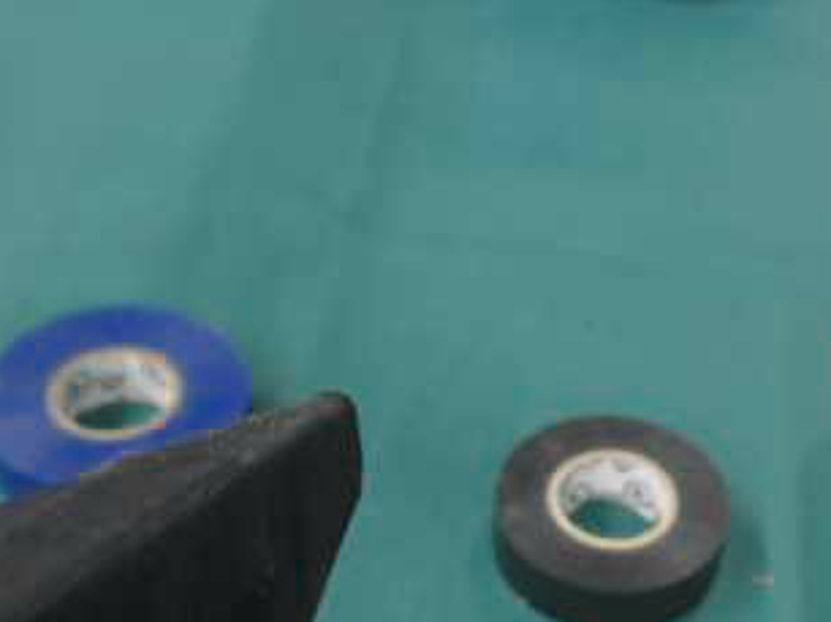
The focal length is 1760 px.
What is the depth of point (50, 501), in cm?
11.6
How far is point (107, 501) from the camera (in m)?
0.12
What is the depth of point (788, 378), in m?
0.55
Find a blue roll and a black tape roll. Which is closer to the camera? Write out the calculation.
Blue roll: at (104, 384), depth ≈ 50.4 cm
Black tape roll: at (612, 585), depth ≈ 45.8 cm
Depths: 45.8 < 50.4
Answer: black tape roll
